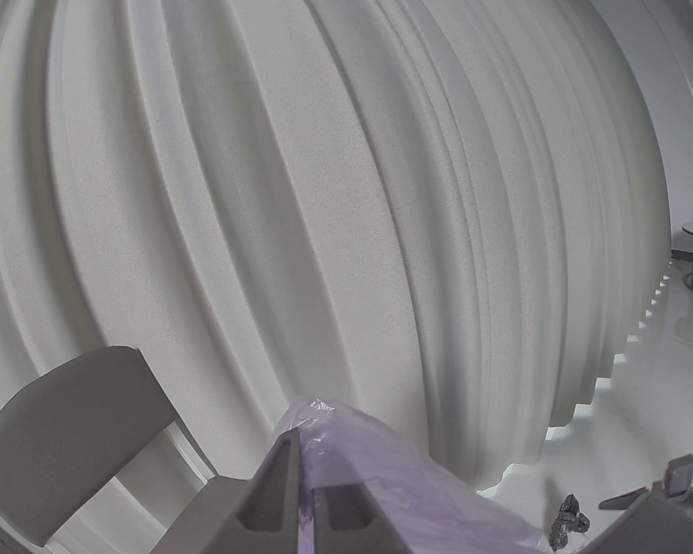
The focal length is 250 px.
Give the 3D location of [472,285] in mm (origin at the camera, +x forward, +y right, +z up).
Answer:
(435, 228, -11)

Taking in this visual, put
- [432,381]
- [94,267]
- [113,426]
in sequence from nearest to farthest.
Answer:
[113,426], [94,267], [432,381]

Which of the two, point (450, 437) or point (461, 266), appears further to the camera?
point (450, 437)

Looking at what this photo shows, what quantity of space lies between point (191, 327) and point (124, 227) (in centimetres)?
21.3

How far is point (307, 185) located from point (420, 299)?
0.30 meters

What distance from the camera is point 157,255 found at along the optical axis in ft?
1.14

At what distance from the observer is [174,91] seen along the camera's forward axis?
0.26 meters

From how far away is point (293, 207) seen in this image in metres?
0.41

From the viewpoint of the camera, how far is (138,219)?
0.33m

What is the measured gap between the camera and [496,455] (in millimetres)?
562

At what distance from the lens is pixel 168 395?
37.1 centimetres

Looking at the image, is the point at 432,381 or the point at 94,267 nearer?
the point at 94,267

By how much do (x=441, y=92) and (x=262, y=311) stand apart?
47.2 cm

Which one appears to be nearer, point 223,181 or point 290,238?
point 223,181

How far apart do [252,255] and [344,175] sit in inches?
7.23

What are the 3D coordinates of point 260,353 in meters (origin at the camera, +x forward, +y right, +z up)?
(0.331, -0.121, -0.110)

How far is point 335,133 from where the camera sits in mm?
356

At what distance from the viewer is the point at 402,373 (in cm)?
43.8

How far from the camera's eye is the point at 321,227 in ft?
1.36

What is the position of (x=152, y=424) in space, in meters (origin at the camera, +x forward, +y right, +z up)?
(0.336, -0.366, -0.283)

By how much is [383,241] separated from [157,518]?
76.9cm

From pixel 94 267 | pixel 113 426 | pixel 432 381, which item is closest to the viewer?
pixel 113 426

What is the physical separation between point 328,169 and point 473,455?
731 millimetres
